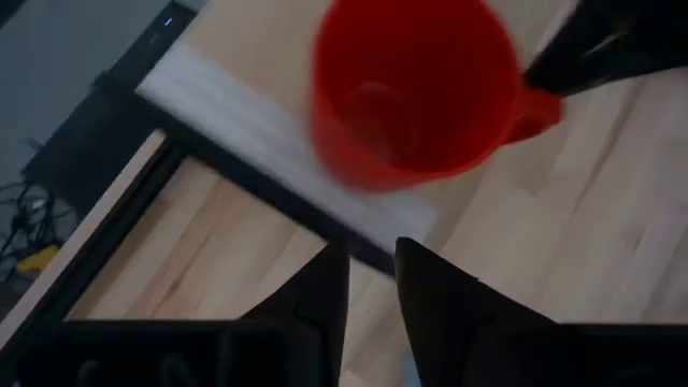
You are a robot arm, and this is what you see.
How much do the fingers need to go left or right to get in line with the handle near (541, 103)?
Estimate: 7.8 centimeters to the right.
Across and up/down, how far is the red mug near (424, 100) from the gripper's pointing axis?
It's 3.5 centimeters to the right and 3.9 centimeters up in the gripper's frame.
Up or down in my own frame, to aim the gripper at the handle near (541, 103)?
In gripper coordinates, pointing straight at the handle near (541, 103) requires the gripper to move up.
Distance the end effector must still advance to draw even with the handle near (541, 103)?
It's 6.7 centimeters.
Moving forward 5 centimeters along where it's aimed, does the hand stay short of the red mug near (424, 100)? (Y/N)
Y.
